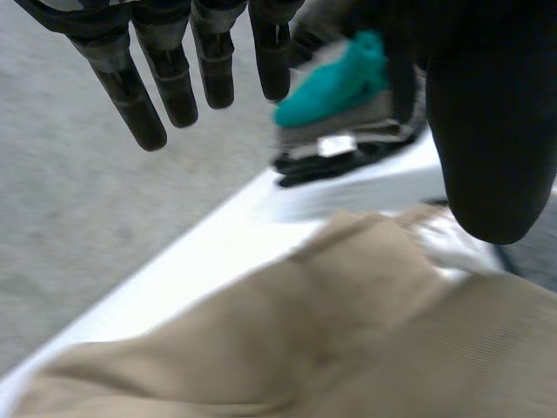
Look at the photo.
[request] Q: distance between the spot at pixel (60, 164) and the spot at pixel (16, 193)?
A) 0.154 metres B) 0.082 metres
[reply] B
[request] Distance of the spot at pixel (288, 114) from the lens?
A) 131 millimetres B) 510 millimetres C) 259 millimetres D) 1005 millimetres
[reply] B
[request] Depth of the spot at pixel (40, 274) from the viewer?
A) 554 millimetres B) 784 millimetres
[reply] A
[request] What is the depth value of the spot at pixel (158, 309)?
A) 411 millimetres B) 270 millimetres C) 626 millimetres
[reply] A
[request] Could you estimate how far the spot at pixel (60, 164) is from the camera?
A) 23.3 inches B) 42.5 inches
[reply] A
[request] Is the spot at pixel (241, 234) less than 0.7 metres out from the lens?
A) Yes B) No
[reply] A
